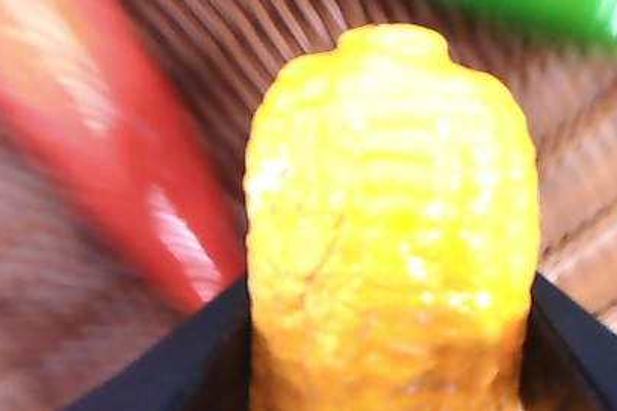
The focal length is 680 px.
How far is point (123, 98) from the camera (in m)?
0.149
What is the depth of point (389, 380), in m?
0.087
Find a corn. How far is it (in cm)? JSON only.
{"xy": [389, 185], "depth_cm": 8.7}
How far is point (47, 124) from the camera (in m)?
0.148
